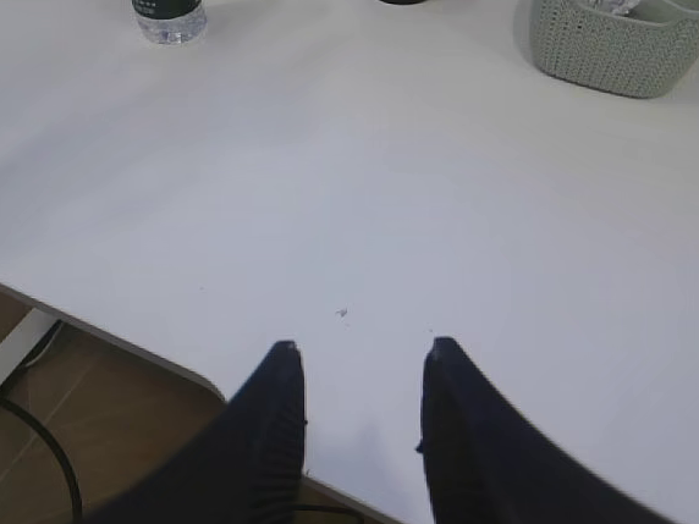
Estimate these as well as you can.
In terms of distance to the camera, between the surface at <256, 220> and the surface at <207, 82> the larger belongs to the surface at <207, 82>.
The surface at <231, 101> and the surface at <698, 407> differ in depth, and the closer of them is the surface at <698, 407>.
Between the surface at <649, 327> and the surface at <512, 495>, the greater distance from the camera belongs to the surface at <649, 327>.
The basket located at <628, 29> and the surface at <231, 101> sit about 32.0 cm from each other.
The Euclidean distance from the surface at <649, 327> to the surface at <698, 407> measures 5.3 cm.
The scene depth at the basket located at <628, 29> is 44.8 cm.
Along the camera's viewing axis, the surface at <442, 286> is 39.2 cm out.
Measured point to point, the surface at <256, 220> and the surface at <442, 286> are 14.0 cm apart.
